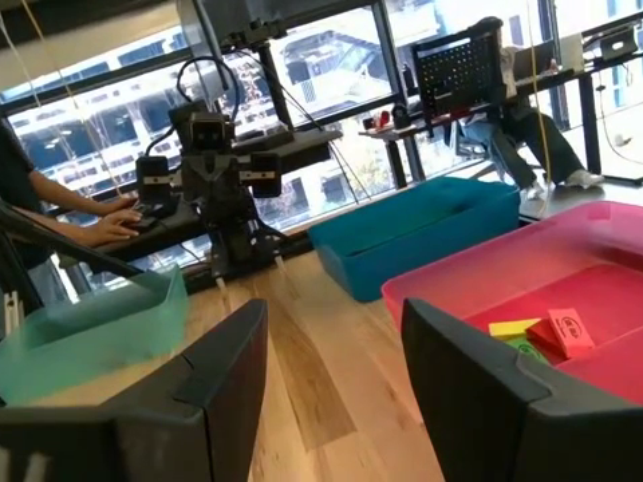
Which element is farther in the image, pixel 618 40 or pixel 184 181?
pixel 618 40

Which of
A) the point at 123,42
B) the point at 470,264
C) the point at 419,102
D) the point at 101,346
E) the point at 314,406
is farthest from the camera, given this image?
the point at 123,42

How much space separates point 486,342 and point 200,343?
53 mm

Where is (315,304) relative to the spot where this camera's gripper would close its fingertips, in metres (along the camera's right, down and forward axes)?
(-0.013, 0.065, 0.467)

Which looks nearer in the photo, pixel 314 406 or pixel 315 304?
pixel 314 406

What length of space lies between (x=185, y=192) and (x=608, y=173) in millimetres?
3564

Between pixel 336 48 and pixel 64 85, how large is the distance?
2.068 meters

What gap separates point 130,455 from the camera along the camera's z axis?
3.6 cm

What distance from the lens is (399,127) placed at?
8.595 ft

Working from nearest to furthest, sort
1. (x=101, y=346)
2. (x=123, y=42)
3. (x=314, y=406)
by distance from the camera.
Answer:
1. (x=314, y=406)
2. (x=101, y=346)
3. (x=123, y=42)

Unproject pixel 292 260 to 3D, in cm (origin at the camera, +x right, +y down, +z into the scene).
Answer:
(-5.1, 3.4, 76.2)

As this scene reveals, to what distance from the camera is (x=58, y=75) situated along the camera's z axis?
297.8 cm

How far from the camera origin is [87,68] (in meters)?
3.028

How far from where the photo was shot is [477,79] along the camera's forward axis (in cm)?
243.9

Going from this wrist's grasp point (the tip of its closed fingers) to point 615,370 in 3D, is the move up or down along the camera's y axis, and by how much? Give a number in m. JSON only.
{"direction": "down", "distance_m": 0.062}

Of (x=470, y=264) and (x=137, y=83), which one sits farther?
(x=137, y=83)

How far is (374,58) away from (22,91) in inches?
104.68

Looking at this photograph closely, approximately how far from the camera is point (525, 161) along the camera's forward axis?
3.253 metres

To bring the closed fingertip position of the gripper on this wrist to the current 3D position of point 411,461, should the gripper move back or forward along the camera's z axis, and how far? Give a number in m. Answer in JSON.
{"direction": "forward", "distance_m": 0.196}

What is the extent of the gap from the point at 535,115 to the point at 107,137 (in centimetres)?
309.3

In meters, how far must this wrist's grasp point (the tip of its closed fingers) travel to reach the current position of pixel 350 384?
0.314

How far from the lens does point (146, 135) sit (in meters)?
3.243

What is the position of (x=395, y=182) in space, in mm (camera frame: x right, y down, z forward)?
(510, -404, 3052)

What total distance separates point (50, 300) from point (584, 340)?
0.761m

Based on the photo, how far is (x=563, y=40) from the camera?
266.1 centimetres

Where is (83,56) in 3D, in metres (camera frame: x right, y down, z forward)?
(-1.697, -1.314, 2.989)

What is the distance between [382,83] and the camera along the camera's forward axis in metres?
3.625
